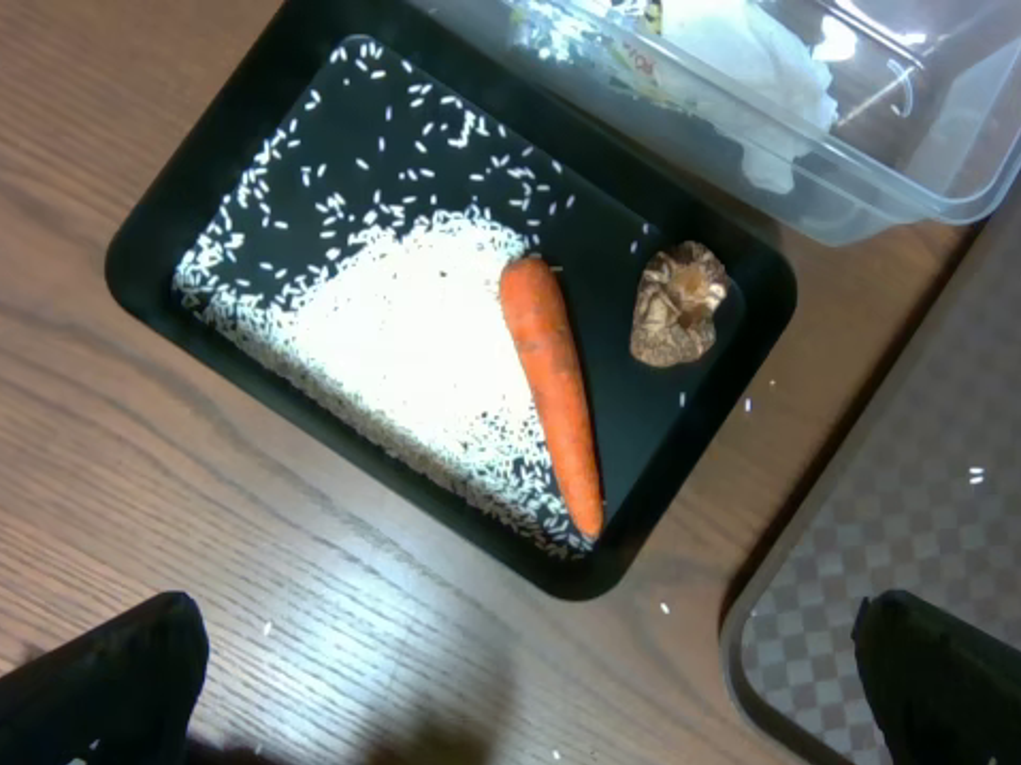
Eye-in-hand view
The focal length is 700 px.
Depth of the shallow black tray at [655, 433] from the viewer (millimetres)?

That's 346 mm.

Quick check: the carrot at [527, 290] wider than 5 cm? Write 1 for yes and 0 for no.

0

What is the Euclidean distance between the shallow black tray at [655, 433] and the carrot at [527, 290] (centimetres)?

Roughly 9.6 cm in a straight line.

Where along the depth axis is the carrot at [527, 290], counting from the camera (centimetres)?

Maybe 32.5 cm.

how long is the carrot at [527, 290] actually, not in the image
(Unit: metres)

It's about 0.131 m long.

